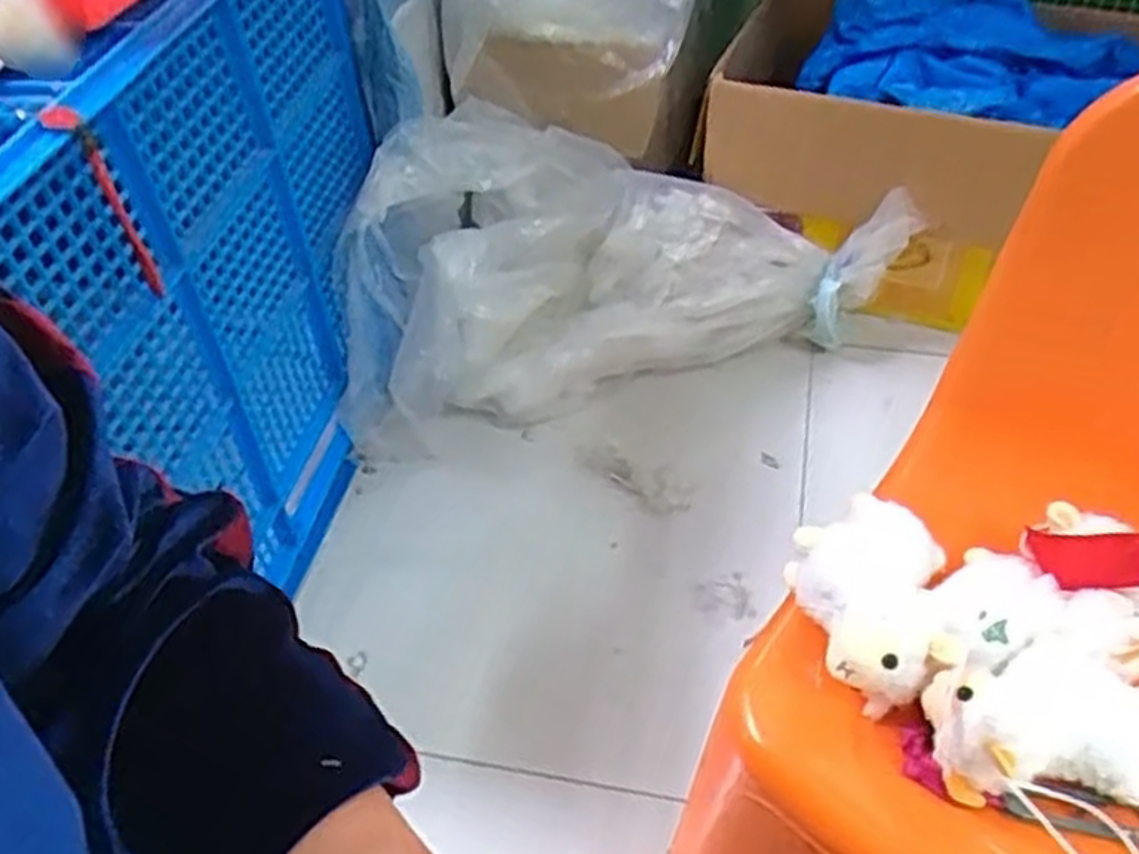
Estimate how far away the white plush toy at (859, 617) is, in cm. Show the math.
Edge pixels: (810, 526), (905, 706)
True size ~ 11.6 cm
Apparent size = sqrt((905 - 810)**2 + (706 - 526)**2) = 204 px
Focal length ~ 990 px
Distance from the camera = focal length * true size / apparent size = 990 * 11.6 / 204 = 56.3 cm
